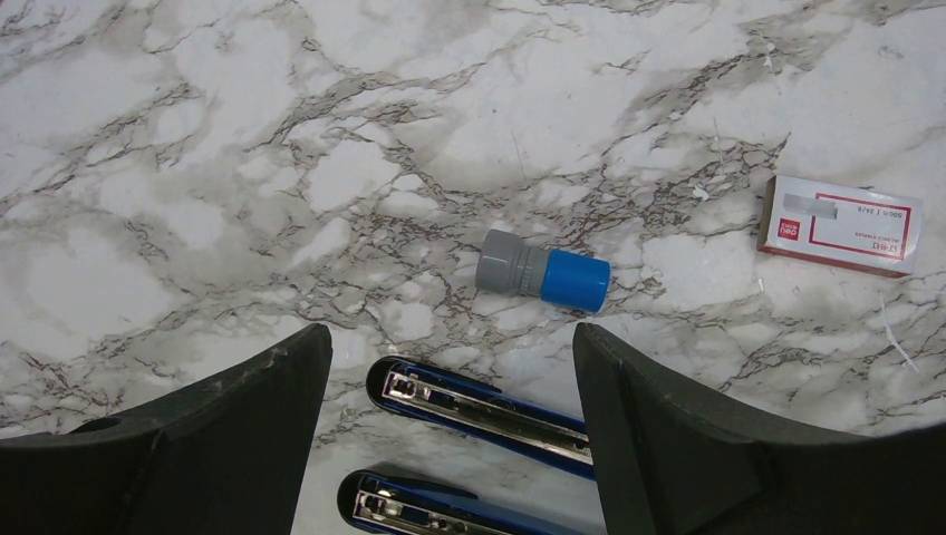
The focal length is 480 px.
1. Not the length, the width: how wide is the small white box?
Close to 1.6 inches.
2. Depth estimate for the small white box, please.
The camera is 9.4 inches from the small white box.
3. Quick one: depth of the cylinder?
The depth is 9.4 inches.
